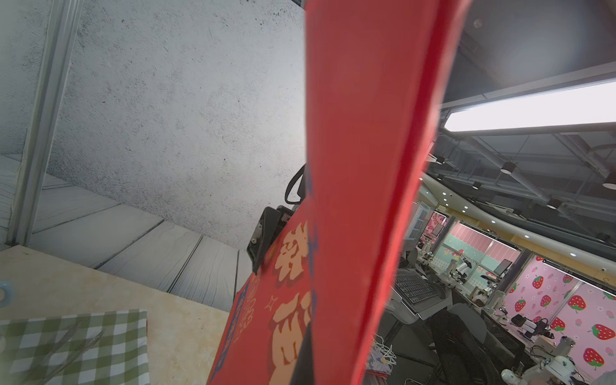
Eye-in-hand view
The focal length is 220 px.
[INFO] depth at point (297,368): 7 cm
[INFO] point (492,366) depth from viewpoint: 130 cm
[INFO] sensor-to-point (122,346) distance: 51 cm
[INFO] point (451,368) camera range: 133 cm
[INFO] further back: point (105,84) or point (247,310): point (105,84)
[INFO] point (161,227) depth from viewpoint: 70 cm
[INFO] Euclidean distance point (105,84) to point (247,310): 75 cm
